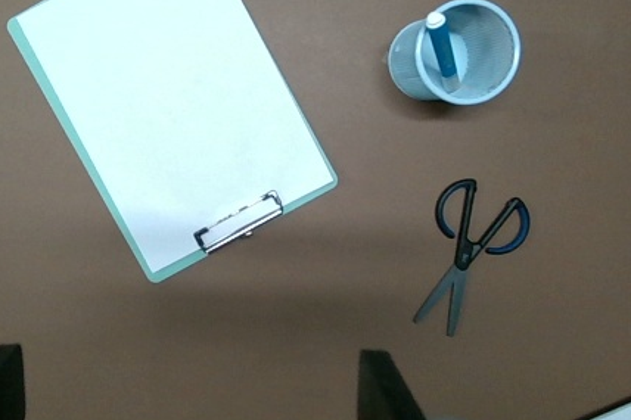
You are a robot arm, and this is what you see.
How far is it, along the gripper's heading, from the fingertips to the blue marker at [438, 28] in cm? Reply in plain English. Around 31.7 cm forward.
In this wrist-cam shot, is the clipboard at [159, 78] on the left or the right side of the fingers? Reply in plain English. Left, that's it.
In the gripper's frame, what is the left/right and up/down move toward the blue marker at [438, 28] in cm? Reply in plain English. 18.1 cm to the right and 12.8 cm up should do it.
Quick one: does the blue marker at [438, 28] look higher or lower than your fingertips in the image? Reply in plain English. In the image, the blue marker at [438, 28] appears higher than the fingertips.
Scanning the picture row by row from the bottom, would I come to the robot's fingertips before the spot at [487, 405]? No.
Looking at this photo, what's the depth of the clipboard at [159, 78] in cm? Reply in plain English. 58.2 cm or so.
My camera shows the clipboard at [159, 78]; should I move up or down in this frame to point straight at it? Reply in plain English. Head up to aim at the clipboard at [159, 78].
